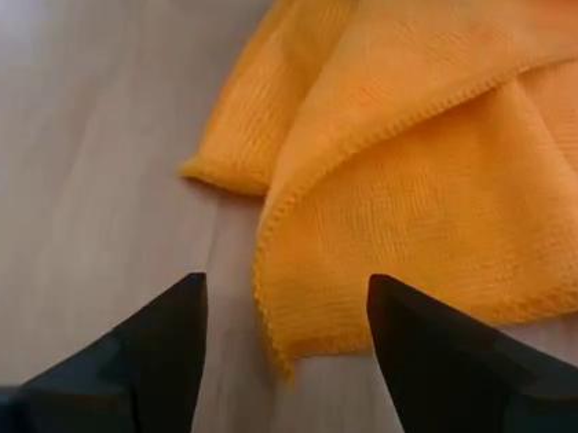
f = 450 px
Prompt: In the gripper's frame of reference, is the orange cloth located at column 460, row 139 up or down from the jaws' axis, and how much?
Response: Up by 34 mm.

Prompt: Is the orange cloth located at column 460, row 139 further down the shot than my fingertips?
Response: No.

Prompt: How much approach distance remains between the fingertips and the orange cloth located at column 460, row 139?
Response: 32 mm.

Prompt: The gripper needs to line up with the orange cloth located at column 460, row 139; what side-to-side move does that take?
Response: Right by 49 mm.

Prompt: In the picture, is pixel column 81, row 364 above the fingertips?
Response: No.

